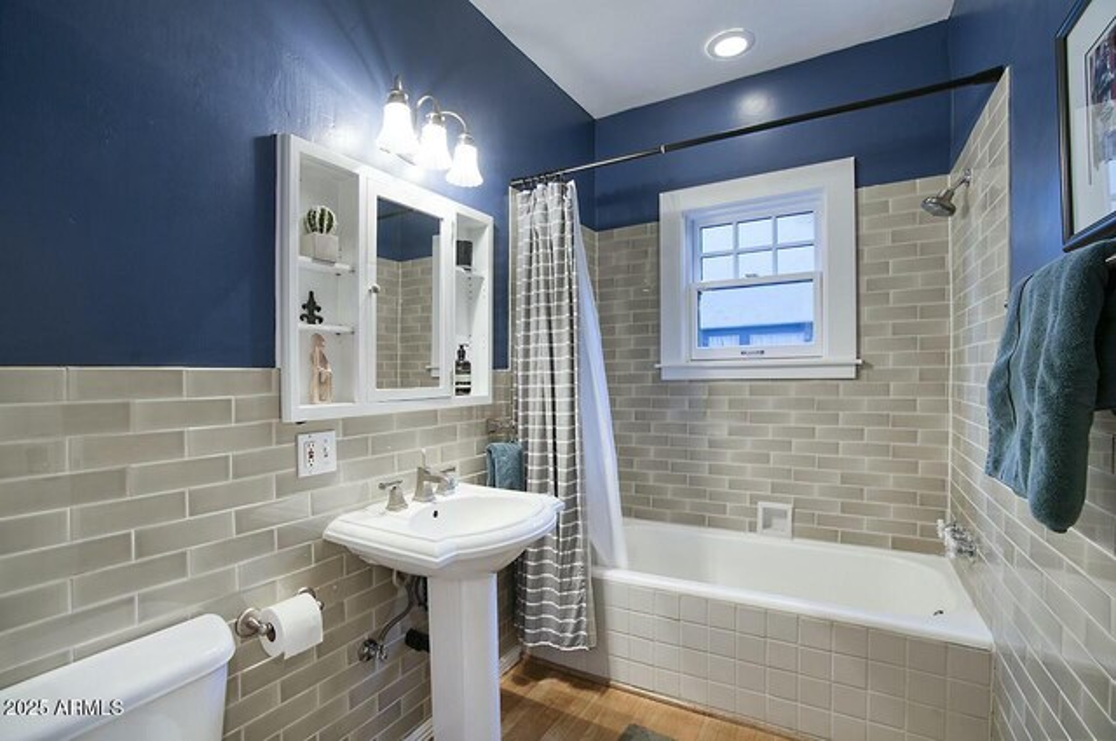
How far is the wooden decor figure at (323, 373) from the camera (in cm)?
148.2
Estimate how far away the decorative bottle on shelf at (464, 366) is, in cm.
200.4
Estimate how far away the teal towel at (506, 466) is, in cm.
209.8
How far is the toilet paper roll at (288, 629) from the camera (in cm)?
125.1
